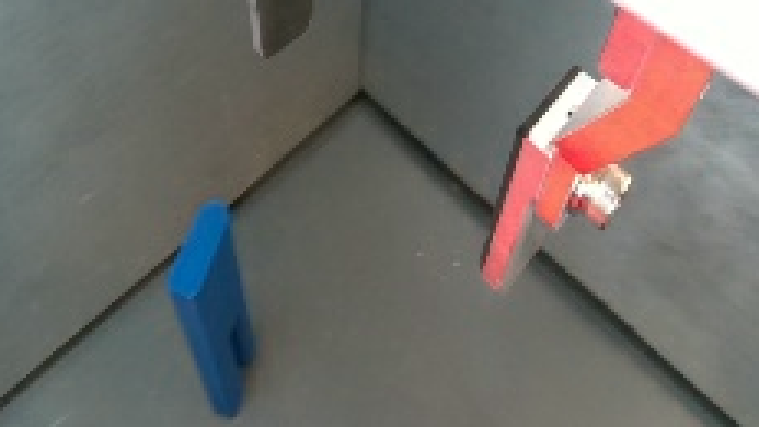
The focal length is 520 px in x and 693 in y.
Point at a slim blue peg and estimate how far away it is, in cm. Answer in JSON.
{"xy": [205, 280], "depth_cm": 22.1}
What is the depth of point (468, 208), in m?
0.367
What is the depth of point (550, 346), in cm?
31.6
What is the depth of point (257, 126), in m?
0.369
